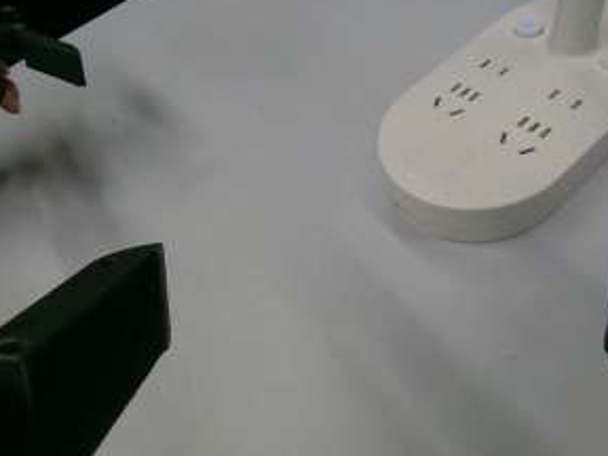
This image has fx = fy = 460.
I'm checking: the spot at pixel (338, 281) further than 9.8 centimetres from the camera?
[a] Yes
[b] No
[a]
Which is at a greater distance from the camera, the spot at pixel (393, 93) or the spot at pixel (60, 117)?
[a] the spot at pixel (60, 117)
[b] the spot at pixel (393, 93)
[a]
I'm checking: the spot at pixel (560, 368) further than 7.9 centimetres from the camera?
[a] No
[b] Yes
[b]
